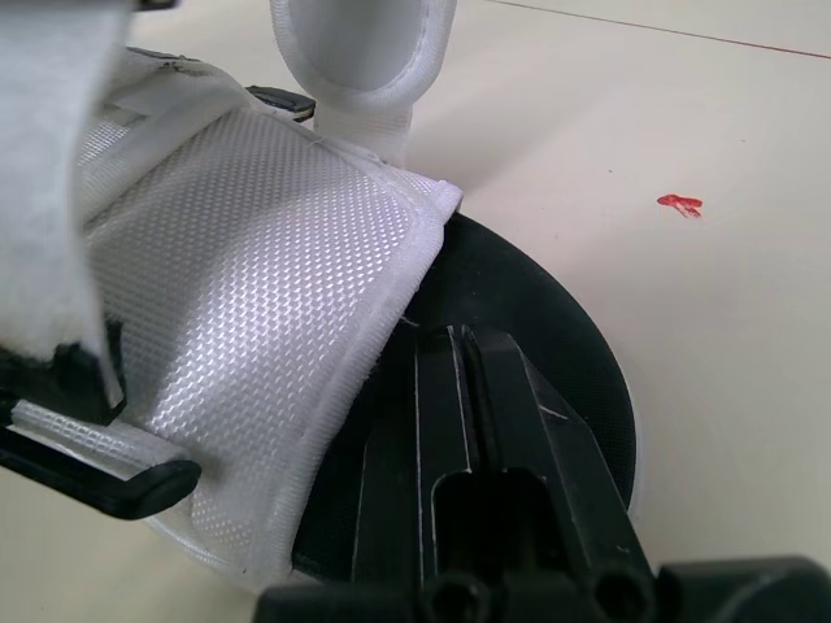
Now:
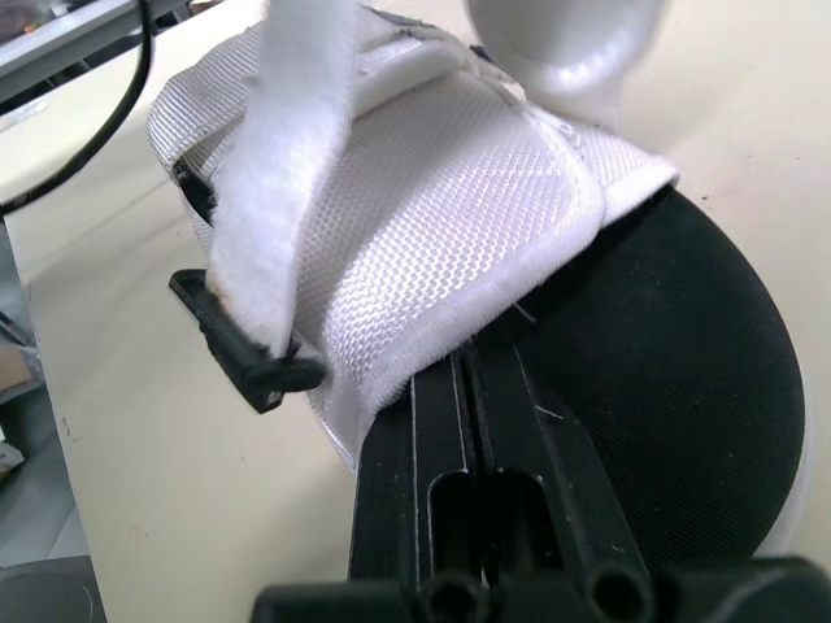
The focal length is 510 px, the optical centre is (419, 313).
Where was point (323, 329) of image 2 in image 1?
moved
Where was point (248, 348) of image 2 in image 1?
moved
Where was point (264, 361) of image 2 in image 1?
moved
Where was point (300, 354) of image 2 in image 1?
moved
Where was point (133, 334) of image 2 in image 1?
out of view
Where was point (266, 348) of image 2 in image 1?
moved
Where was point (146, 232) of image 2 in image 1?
out of view
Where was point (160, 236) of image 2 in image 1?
out of view
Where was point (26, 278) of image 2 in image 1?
out of view
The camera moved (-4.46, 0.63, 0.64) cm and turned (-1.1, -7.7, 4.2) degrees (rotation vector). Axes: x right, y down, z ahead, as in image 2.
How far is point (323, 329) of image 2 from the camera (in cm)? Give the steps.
In image 1: it moved, so can't triangulate
Estimated depth ≈ 8.5 cm
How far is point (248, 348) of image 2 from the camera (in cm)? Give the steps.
In image 1: it moved, so can't triangulate
Estimated depth ≈ 8.4 cm
